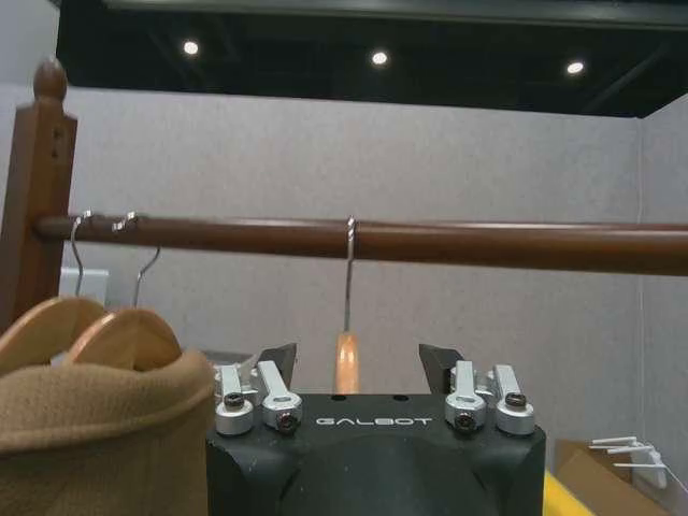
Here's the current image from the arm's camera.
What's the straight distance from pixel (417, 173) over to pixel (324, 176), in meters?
0.205 m
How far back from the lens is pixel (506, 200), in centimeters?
81.0 cm
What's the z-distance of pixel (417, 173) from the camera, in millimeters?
821 mm
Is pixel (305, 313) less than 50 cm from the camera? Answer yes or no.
No
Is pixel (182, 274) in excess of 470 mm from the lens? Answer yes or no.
Yes
